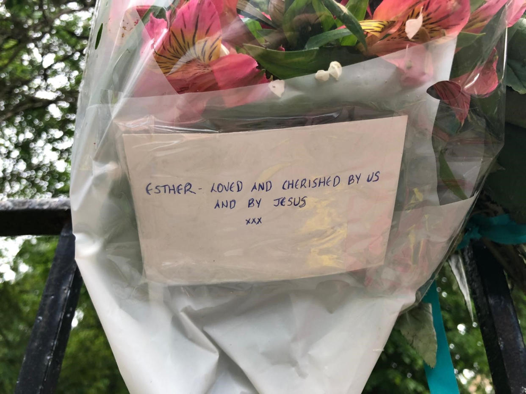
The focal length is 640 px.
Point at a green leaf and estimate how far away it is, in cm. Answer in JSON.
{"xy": [301, 60], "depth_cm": 25.7}
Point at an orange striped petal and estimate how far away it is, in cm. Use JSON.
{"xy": [376, 26], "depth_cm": 25.5}
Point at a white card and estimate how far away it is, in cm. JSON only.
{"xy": [266, 200], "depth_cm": 28.0}
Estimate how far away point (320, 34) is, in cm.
25.6
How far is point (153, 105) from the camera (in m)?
0.266
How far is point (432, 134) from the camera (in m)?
0.290
